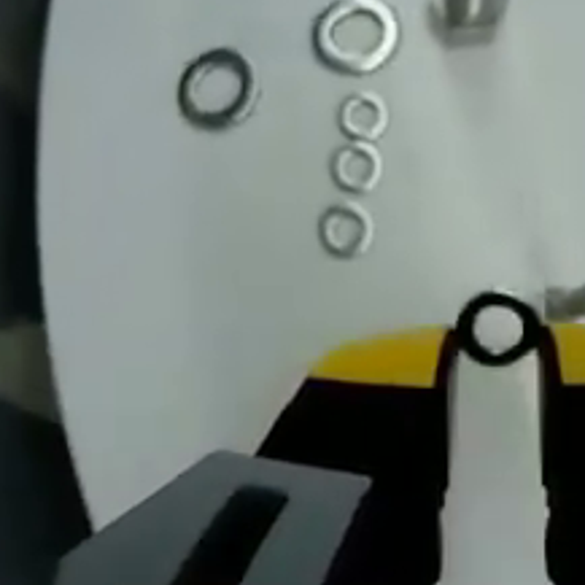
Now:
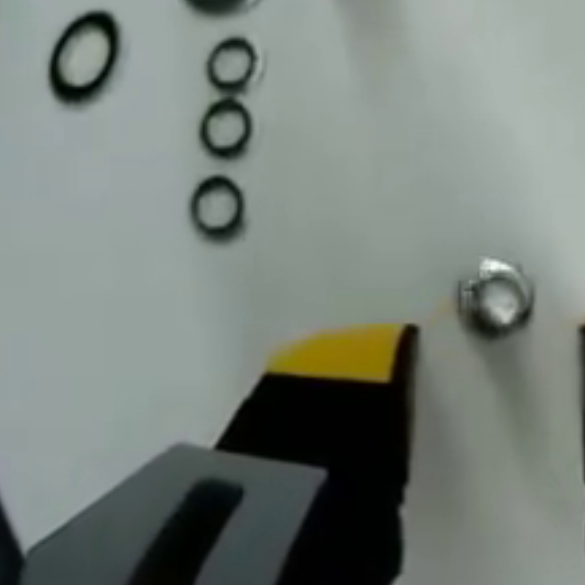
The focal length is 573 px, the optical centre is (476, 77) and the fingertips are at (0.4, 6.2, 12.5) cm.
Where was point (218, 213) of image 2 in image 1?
[344, 236]
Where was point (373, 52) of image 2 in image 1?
[483, 121]
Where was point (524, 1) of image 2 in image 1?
out of view
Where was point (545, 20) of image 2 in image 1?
out of view
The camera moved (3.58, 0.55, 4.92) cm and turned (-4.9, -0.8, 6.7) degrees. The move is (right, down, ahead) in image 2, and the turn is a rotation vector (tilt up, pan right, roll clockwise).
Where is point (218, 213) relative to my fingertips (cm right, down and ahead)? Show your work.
In image 1: (344, 236)
Lens distortion: too large to triangulate
Depth by eye ~ 14.9 cm
Right of the camera ~ -7.4 cm
Down from the camera ~ 3.9 cm
Offset = (right, down, depth) - fingertips = (-7.4, 3.9, 14.9) - (0.4, 6.2, 12.5) = (-7.8, -2.3, 2.4) cm
Between the fingers? no
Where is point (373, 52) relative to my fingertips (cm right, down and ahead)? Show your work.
In image 1: (483, 121)
Lens distortion: small
Corrected for the turn = (483, 121) rotated by (4.9, 0.8, -6.7) degrees = (493, 70)
Disparity in x = 493 - 373 = 120 px
Pixels from centre = 493 - 476 = 17 px
Depth = (focal length * move right - pixels from centre * move ahead) / disparity = (573 * 3.58 - 17 * 4.92) / 120 = (2051.34 - 83.64) / 120 = 1967.7 / 120 = 16.4 cm
Right of the camera = (x - centre x) * depth / focal length = (373 - 476) * 16.4 / 573 = -2.9 cm
Down from the camera = (y - centre y) * depth / focal length = (52 - 77) * 16.4 / 573 = -0.7 cm
Offset = (right, down, depth) - fingertips = (-2.9, -0.7, 16.4) - (0.4, 6.2, 12.5) = (-3.3, -6.9, 3.9) cm
Between the fingers? no
